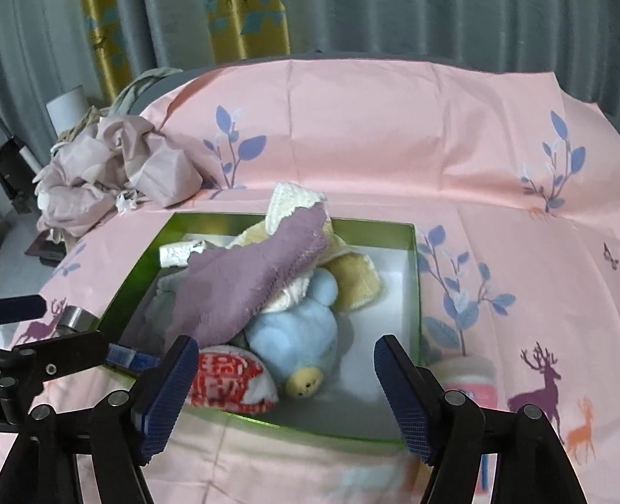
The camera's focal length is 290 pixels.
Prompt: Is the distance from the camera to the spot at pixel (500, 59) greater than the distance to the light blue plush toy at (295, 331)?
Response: yes

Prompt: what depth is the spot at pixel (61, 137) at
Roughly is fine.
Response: Looks like 0.50 m.

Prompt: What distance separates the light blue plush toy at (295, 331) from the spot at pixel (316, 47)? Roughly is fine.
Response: Estimated: 0.82 m.

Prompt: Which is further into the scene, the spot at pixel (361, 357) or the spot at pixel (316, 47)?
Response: The farther one is the spot at pixel (316, 47).

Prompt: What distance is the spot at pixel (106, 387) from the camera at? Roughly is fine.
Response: Looks like 0.23 m.

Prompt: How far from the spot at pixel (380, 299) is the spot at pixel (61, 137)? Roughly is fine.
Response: That's roughly 0.79 m.

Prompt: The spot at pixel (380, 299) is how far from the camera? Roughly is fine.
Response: I'd estimate 0.29 m.

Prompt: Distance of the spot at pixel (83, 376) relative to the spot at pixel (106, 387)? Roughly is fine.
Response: 0.04 m

